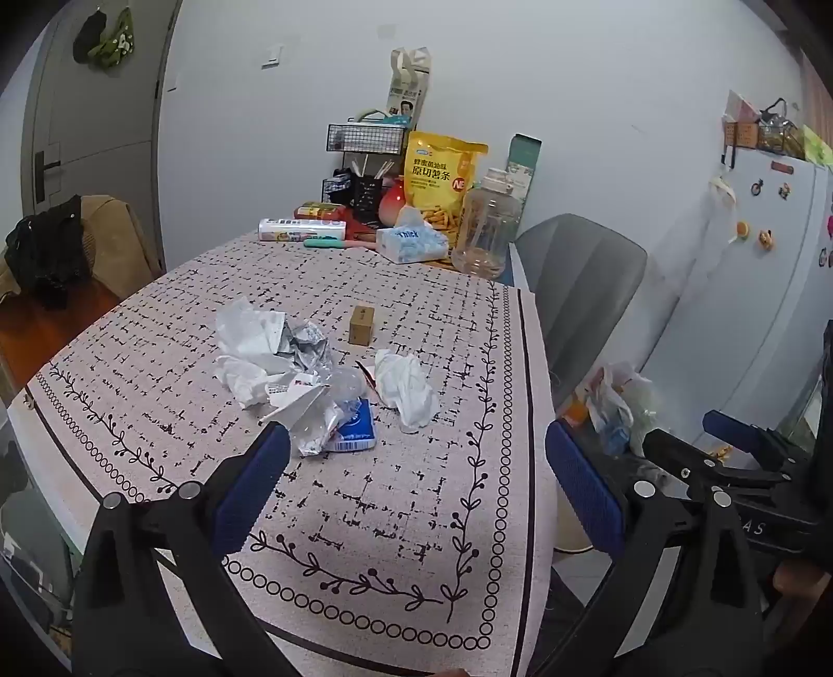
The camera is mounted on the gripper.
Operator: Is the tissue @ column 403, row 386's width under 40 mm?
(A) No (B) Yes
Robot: (A)
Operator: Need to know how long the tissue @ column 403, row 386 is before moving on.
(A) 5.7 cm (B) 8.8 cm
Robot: (B)
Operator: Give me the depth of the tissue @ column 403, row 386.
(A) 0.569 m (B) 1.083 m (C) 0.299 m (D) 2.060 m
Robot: (C)
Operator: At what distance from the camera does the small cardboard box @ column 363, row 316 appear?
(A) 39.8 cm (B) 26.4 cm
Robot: (A)
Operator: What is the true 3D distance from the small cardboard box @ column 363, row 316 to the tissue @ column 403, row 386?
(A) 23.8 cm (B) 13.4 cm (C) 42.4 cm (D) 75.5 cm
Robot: (B)
